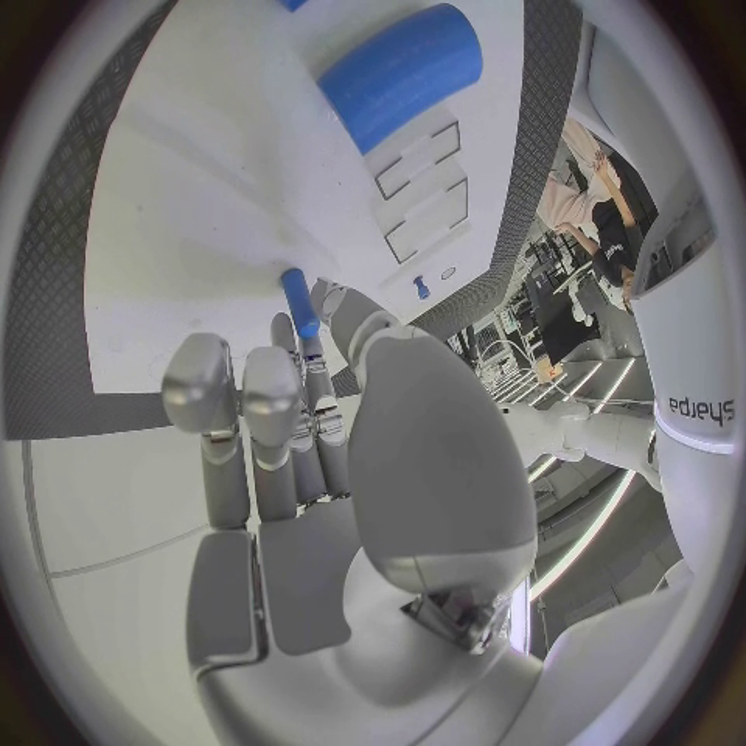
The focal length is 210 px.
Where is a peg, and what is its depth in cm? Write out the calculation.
Location: (299, 303)
Endpoints: (288, 269), (311, 338)
Size in pixels = sqrt((311 - 288)^2 + (338 - 269)^2) = 73 px
Actual size: about 4.7 cm
Distance from the camera = focal length * actual size / size in pixels = 210 * 4.7 / 73 = 13.5 cm
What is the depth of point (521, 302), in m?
2.496
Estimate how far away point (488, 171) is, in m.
0.126
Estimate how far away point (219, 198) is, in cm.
7.7
